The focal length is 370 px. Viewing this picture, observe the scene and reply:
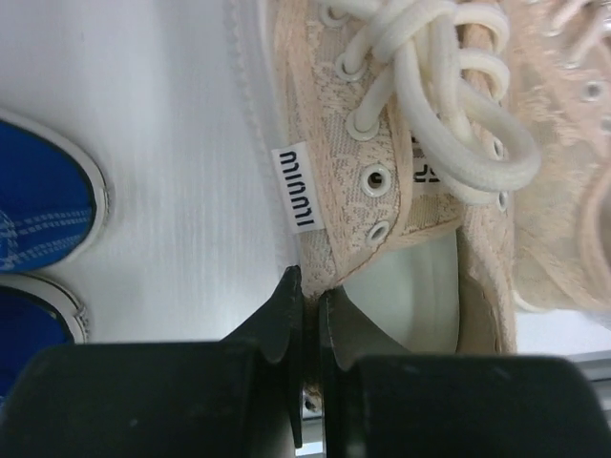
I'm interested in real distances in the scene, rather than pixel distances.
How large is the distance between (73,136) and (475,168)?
192 mm

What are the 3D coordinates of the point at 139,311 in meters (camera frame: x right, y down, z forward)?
(-0.097, 0.046, 0.210)

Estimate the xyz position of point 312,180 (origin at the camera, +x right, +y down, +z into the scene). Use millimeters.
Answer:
(1, -14, 108)

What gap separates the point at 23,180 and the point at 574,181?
22.6cm

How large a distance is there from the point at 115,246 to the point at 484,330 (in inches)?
7.23

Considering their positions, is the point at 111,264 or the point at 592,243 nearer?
the point at 592,243

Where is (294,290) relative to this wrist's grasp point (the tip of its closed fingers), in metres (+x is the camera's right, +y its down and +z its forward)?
(-0.006, -0.001, -0.035)

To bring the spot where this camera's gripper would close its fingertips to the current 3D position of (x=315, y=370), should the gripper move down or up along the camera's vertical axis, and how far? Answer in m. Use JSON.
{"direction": "down", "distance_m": 0.022}

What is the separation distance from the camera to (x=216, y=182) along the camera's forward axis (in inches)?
8.15

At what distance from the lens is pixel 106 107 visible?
0.190 metres

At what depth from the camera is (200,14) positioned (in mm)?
191

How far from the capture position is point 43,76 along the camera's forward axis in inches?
7.15

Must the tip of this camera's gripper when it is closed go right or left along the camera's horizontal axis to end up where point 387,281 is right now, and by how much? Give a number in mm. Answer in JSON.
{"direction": "right", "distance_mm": 27}

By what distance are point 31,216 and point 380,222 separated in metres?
0.124

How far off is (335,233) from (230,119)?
122 mm

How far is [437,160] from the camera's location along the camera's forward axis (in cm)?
9.6

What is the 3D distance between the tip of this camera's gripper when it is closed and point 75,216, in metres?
0.105

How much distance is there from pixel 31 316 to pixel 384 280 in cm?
16.1

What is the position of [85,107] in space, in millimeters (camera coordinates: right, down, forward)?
(-114, -62, 188)

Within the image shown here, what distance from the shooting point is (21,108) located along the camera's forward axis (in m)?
0.182

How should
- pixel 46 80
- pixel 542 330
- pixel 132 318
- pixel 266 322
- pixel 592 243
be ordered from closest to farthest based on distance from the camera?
1. pixel 266 322
2. pixel 592 243
3. pixel 46 80
4. pixel 132 318
5. pixel 542 330

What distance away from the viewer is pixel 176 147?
0.200 metres

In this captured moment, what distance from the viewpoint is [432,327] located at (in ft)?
0.463

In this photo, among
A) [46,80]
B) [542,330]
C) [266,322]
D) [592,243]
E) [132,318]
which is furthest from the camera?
[542,330]

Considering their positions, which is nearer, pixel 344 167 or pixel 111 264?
pixel 344 167

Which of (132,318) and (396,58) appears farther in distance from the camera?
(132,318)

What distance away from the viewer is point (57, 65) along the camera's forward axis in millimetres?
182
